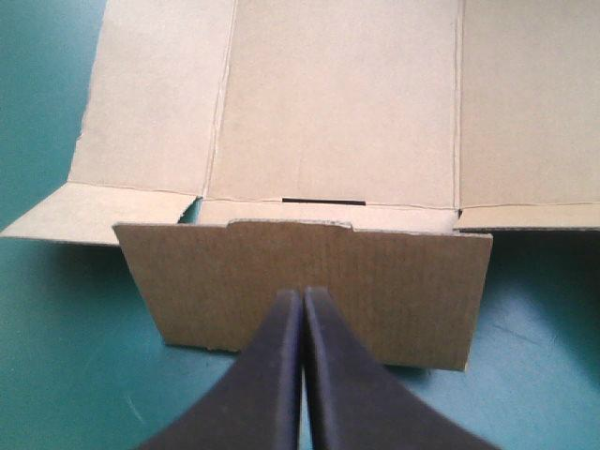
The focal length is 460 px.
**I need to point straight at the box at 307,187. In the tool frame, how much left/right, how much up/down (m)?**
right: 0.009 m and down: 0.040 m

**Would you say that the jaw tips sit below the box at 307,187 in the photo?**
yes

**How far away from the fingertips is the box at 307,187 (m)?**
0.227 m

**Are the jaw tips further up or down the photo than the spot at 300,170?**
down

